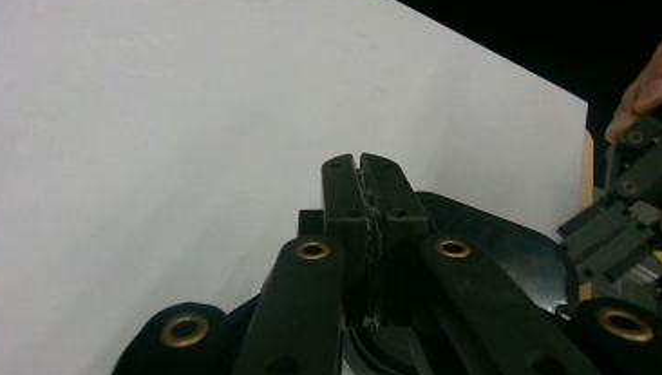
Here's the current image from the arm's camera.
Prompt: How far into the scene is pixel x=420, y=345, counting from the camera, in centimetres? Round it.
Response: 8cm

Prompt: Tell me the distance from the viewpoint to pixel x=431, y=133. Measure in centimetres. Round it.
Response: 33cm

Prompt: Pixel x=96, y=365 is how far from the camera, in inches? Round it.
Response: 7in

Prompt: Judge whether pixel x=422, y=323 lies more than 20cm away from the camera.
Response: nope

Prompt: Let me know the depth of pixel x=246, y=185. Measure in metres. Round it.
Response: 0.25m

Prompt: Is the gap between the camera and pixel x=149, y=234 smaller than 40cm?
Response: yep

